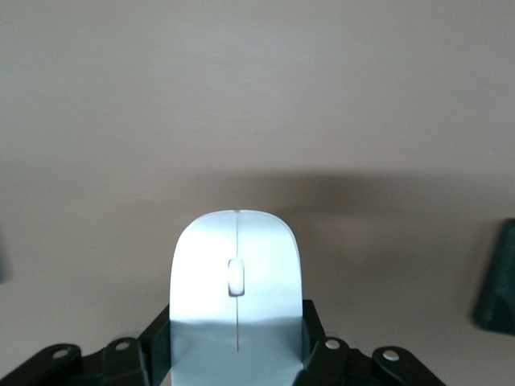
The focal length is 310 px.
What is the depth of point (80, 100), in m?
0.230
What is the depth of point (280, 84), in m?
0.215
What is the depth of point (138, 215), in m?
0.248
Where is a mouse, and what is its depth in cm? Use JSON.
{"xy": [236, 281], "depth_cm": 13.6}
